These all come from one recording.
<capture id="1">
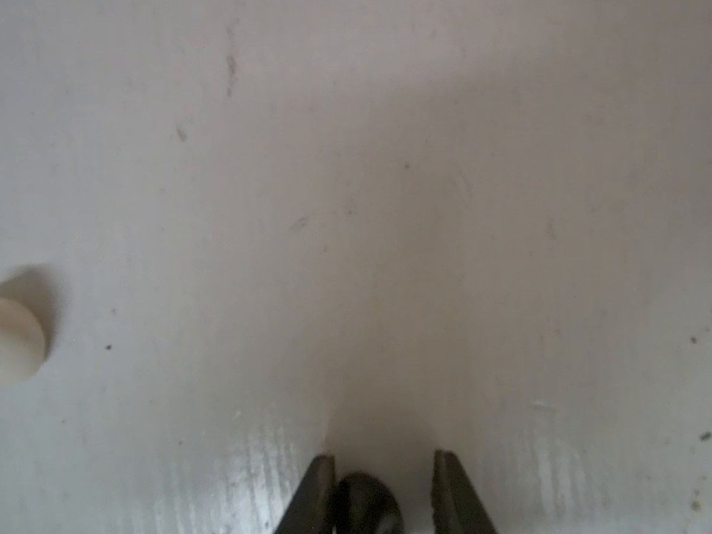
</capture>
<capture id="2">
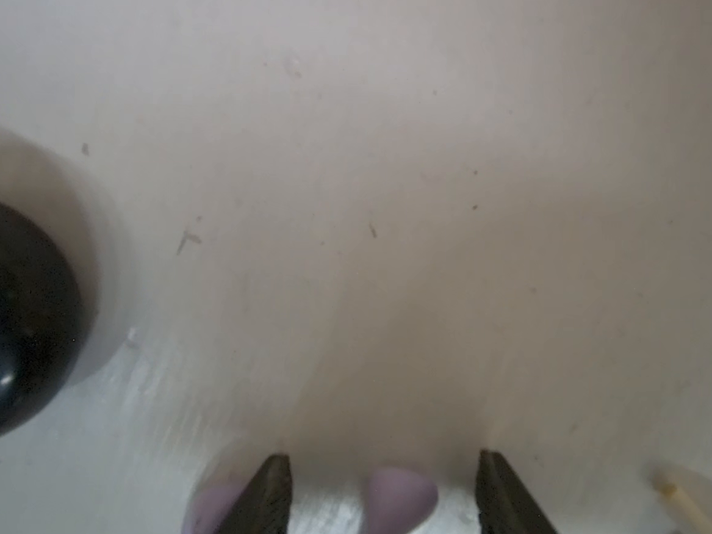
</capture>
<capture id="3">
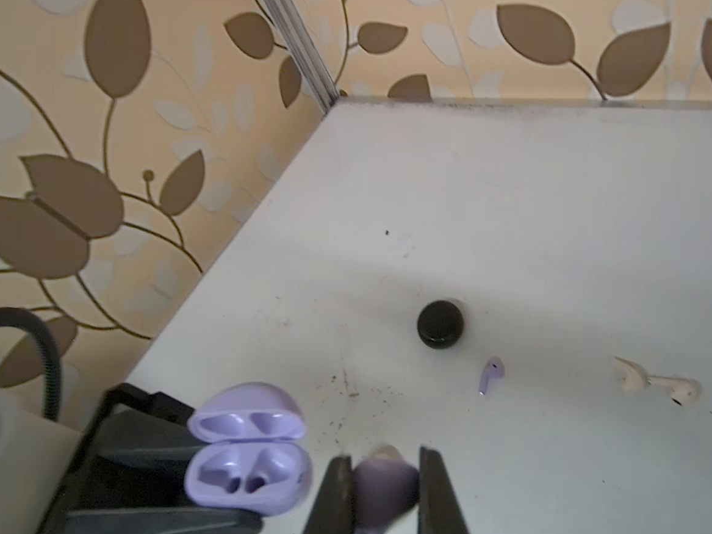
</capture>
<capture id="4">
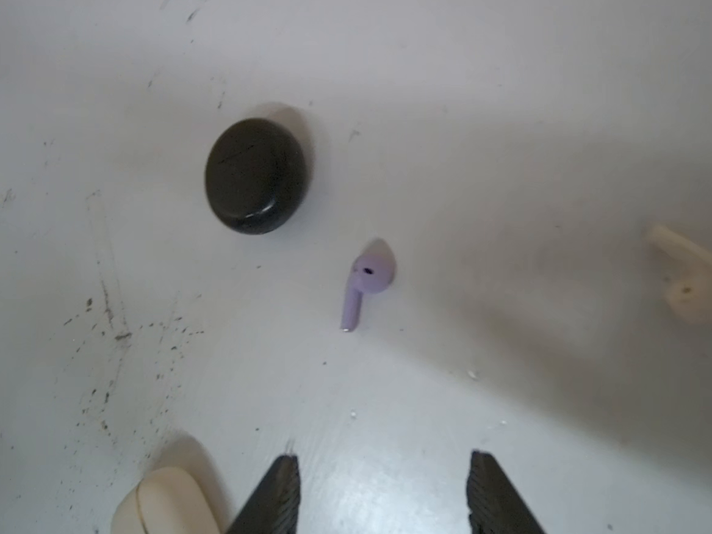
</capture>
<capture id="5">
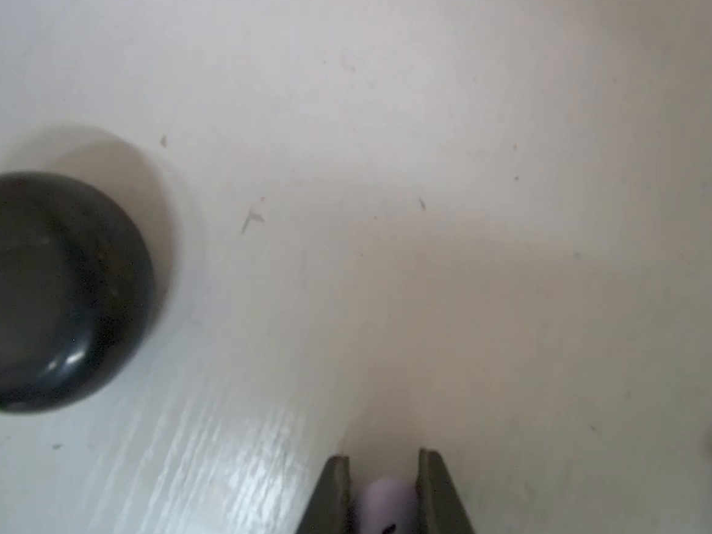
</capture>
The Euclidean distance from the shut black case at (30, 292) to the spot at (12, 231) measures 0.5 inches.
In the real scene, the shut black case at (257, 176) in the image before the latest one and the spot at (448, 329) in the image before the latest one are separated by 4.0 inches, point to point.
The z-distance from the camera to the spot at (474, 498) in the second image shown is 4.0 inches.
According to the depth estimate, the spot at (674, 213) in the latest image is 3.5 inches from the camera.
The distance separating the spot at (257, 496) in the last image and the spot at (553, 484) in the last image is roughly 2.8 inches.
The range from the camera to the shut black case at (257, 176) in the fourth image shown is 7.0 inches.
